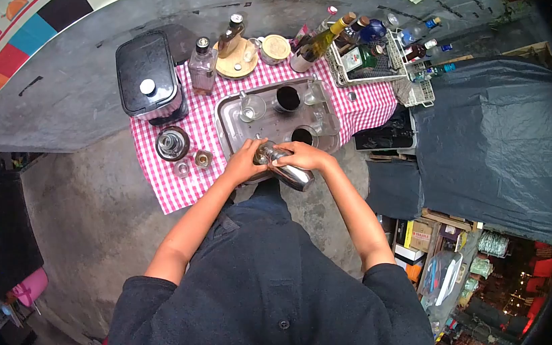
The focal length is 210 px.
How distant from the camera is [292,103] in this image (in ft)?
2.04

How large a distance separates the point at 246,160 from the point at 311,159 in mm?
168

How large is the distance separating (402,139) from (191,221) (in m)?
1.27

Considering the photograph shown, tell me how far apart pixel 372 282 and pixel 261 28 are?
0.77 metres

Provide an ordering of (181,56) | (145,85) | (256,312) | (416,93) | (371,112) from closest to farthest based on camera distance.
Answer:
(256,312) → (145,85) → (181,56) → (371,112) → (416,93)

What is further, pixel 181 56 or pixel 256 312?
pixel 181 56

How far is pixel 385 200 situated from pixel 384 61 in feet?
3.64

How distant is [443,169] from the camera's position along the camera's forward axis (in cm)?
96.0

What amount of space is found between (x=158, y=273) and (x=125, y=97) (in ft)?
1.19

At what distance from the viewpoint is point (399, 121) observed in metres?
1.06

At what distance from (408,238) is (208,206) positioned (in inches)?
57.70

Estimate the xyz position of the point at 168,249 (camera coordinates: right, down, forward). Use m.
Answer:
(-0.199, 0.148, 0.333)

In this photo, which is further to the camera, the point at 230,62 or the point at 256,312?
the point at 230,62

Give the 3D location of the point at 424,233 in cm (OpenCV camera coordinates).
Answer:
(104.8, 43.0, 112.5)

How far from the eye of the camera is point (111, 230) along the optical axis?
43.74 inches

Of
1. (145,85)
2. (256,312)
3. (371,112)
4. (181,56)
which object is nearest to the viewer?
(256,312)

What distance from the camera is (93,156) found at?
1.02 m

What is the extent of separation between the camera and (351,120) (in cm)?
79.5

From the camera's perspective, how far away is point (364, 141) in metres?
1.44

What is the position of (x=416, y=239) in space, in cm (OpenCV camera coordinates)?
(101.7, 48.7, 117.9)

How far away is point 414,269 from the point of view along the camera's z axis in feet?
3.92

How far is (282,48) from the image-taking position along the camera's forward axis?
61.2 cm

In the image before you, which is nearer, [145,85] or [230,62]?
[145,85]
